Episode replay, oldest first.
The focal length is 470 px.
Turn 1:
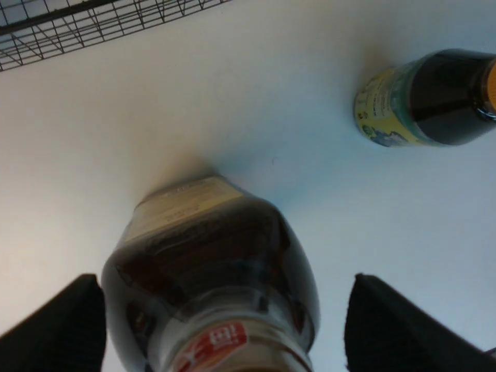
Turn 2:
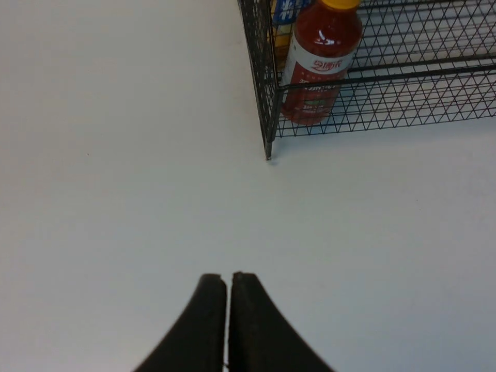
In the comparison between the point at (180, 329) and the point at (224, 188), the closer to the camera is the point at (180, 329).
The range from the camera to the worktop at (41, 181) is 44.1cm.
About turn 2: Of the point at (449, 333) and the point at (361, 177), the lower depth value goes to the point at (449, 333).
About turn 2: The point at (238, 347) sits 9.3cm from the camera.
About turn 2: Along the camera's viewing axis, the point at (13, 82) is 49.1cm out.
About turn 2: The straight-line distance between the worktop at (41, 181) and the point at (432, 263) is 37.0cm.
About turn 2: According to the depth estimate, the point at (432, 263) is 42.6cm from the camera.
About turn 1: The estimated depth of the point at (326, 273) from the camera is 36.7cm.
